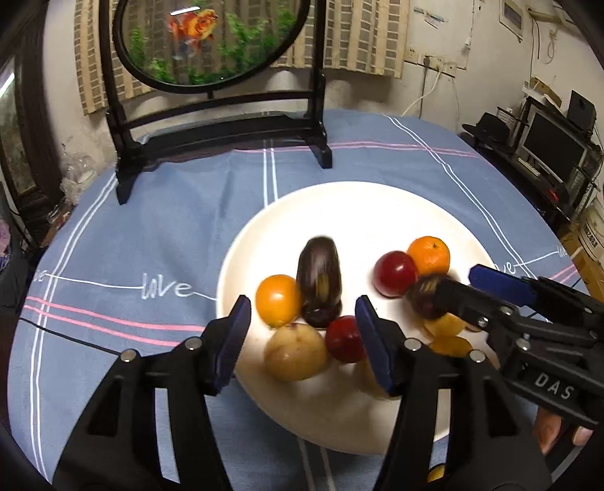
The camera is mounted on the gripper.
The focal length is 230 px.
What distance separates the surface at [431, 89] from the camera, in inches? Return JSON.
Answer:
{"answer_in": 33.2}
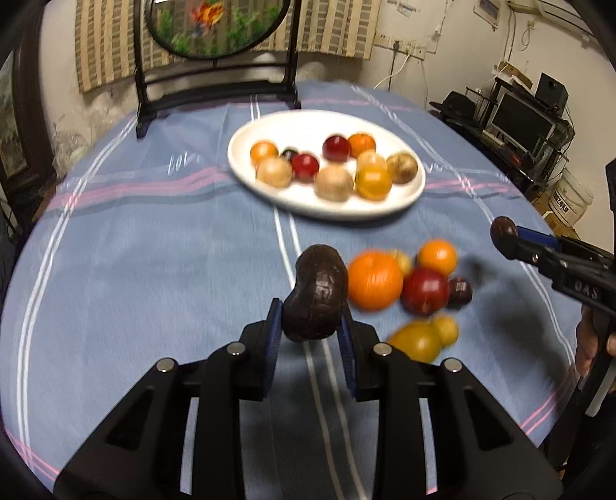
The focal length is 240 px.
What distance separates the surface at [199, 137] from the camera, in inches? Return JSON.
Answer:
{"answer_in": 13.0}
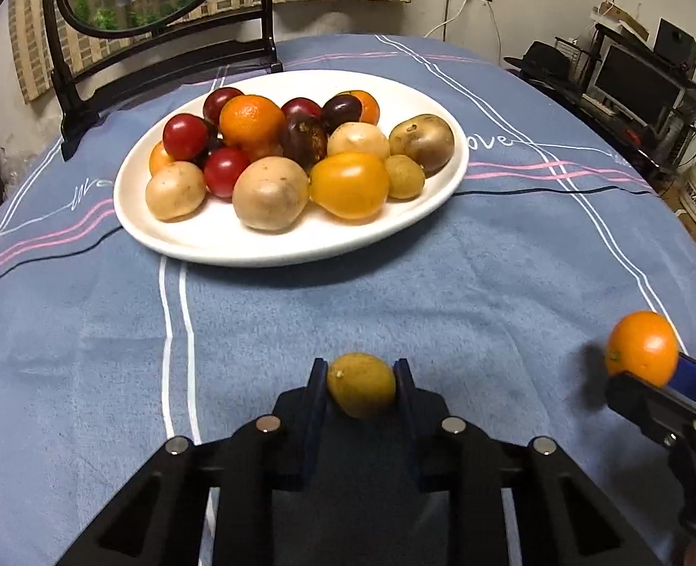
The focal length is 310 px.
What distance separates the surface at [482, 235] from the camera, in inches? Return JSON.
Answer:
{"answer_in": 6.7}
